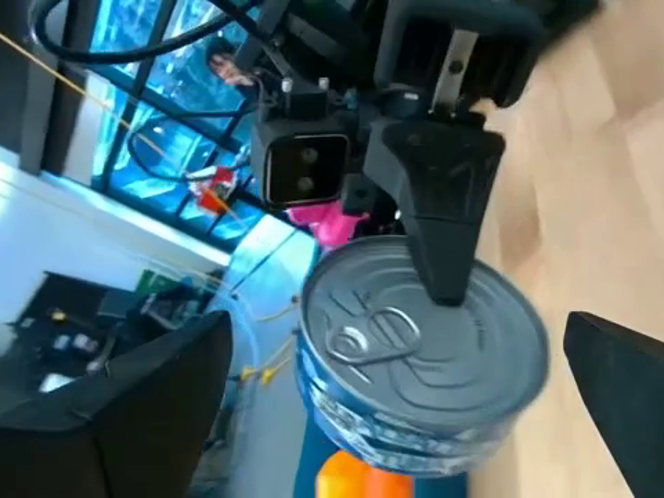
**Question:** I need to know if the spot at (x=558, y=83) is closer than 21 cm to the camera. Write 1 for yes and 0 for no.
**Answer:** 0

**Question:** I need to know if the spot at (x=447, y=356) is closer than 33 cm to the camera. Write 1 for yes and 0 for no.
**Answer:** 1

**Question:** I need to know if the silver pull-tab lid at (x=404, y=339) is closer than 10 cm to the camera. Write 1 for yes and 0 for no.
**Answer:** 0

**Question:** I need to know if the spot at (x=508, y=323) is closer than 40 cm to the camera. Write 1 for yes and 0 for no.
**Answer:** 1

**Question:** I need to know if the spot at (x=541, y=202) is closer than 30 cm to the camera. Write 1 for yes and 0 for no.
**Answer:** 0

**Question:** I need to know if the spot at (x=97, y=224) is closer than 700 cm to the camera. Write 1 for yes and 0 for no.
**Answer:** 1

